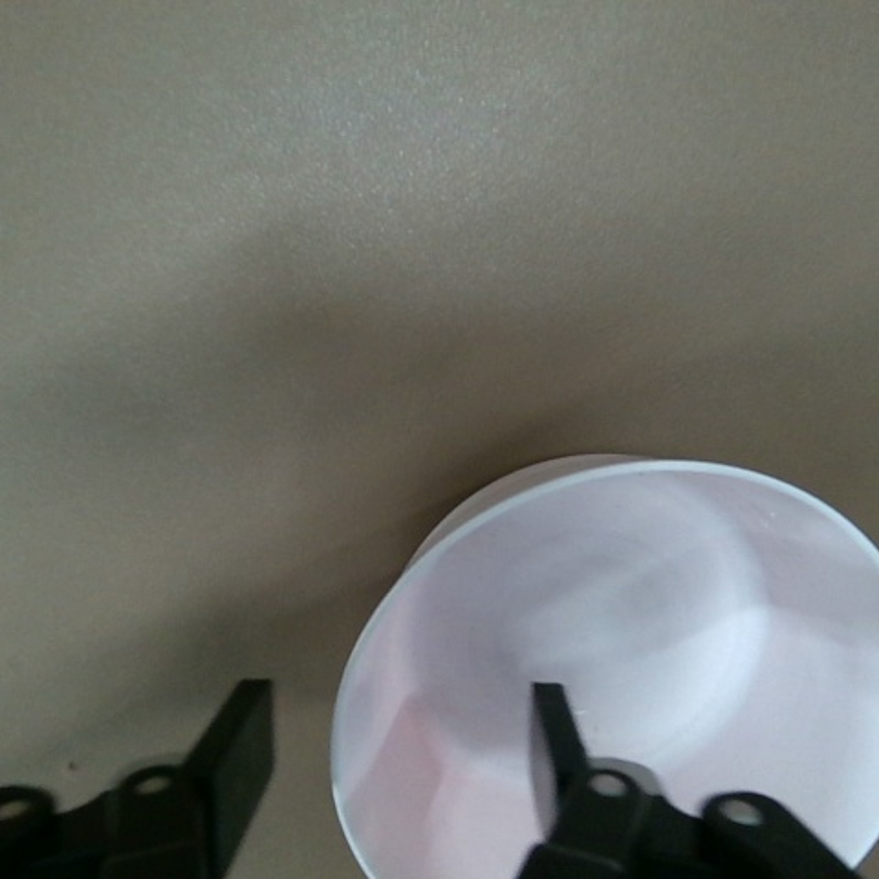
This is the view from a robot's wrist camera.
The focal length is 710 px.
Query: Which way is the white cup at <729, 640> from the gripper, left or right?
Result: right
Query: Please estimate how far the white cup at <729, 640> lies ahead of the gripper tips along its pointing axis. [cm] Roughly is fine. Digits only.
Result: 2
